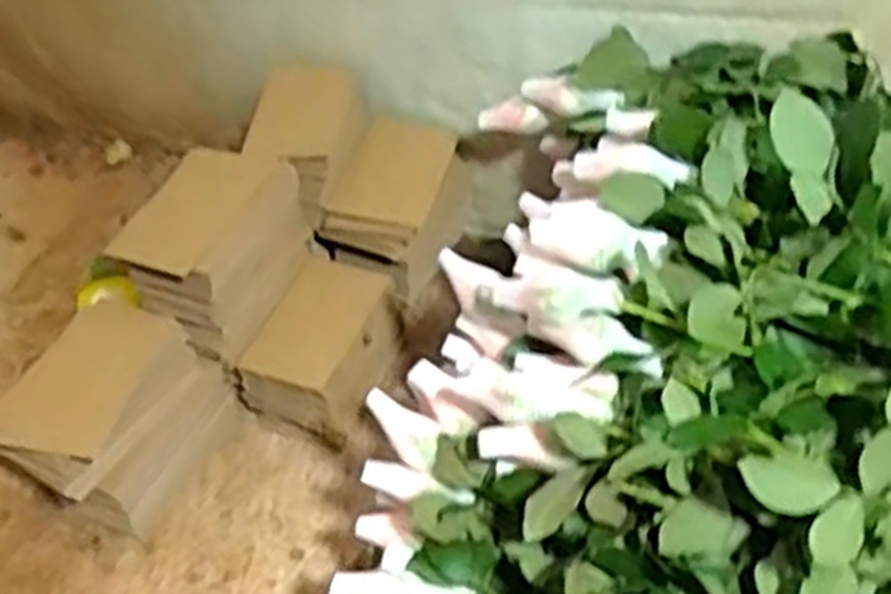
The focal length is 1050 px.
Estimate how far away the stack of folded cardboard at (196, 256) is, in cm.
86.2
